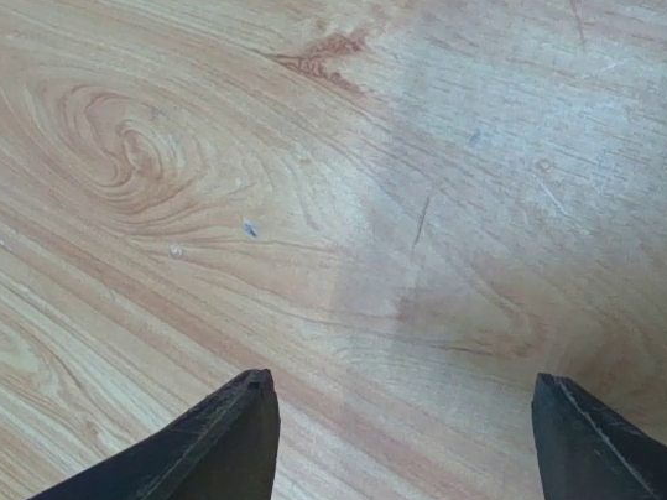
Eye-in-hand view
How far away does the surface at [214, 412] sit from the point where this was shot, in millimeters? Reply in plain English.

The distance between the lens and the surface at [214, 412] is 122 mm.

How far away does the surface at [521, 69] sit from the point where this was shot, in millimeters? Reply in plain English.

The distance between the lens and the surface at [521, 69] is 139 mm.

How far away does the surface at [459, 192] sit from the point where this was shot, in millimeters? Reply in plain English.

The distance between the lens and the surface at [459, 192] is 151 mm.

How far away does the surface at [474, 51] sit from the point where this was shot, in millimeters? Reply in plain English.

The distance between the lens and the surface at [474, 51] is 144 mm.

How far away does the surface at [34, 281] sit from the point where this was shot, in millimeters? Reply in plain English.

The distance between the lens and the surface at [34, 281] is 250 mm.

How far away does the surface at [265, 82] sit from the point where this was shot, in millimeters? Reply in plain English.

The distance between the lens and the surface at [265, 82] is 176 mm.

